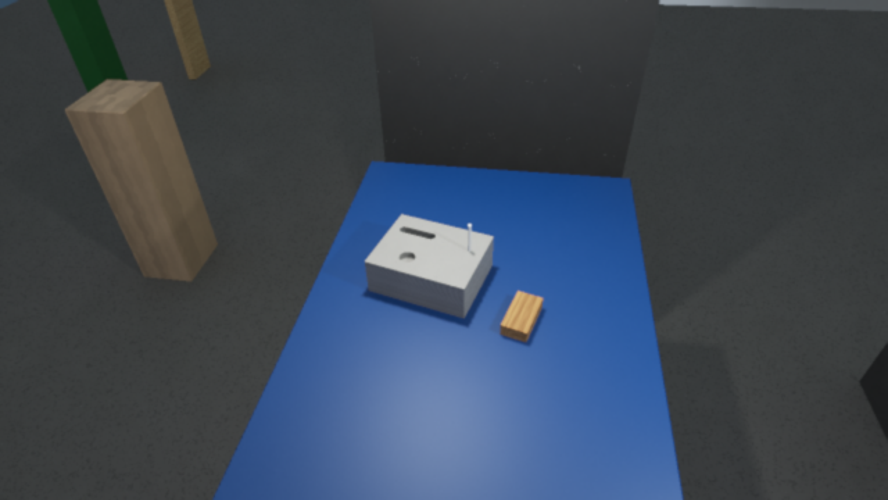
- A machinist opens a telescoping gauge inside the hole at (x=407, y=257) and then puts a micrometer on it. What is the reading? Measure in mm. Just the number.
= 27
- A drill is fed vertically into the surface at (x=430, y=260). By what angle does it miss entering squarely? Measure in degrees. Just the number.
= 0
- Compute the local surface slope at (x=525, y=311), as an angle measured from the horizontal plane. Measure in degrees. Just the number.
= 0
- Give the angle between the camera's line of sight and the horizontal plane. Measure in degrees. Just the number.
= 40
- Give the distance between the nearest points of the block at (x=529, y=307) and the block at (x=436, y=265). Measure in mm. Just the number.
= 64
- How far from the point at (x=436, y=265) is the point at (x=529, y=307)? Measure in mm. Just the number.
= 162
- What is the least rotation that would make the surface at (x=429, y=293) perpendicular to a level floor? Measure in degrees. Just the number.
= 0
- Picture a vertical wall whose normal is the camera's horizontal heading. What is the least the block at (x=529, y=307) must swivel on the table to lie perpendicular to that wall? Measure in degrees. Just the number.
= 25
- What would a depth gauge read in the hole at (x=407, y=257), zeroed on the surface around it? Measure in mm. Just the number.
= 12
